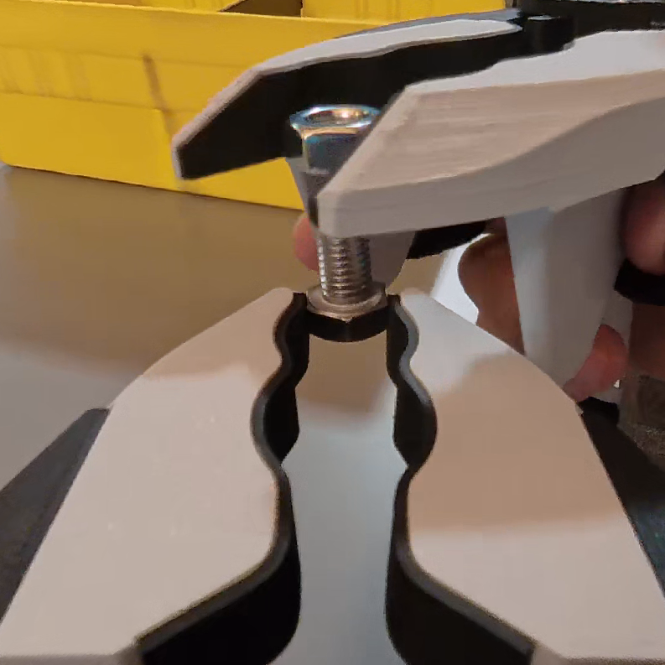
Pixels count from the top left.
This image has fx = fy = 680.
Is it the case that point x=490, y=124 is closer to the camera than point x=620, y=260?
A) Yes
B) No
A)
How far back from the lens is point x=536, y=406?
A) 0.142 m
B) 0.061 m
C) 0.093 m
C)
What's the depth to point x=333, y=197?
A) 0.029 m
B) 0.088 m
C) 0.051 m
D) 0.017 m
B)
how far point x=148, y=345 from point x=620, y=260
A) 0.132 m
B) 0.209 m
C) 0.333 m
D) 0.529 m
B)
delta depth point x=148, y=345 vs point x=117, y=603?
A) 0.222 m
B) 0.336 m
A)
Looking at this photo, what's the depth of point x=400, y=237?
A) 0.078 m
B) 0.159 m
B)
